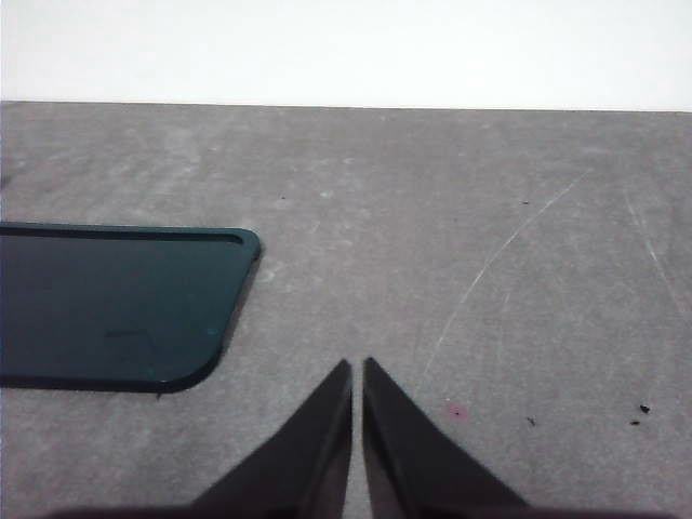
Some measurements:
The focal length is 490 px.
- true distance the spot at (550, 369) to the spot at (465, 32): 49.2 centimeters
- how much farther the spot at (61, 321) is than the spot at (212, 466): 7.8 centimeters
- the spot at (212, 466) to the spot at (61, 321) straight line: 15.2 centimeters
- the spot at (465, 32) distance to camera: 62.4 centimeters
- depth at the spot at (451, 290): 34.1 centimeters
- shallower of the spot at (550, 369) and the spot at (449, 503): the spot at (449, 503)
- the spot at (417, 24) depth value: 62.0 centimeters
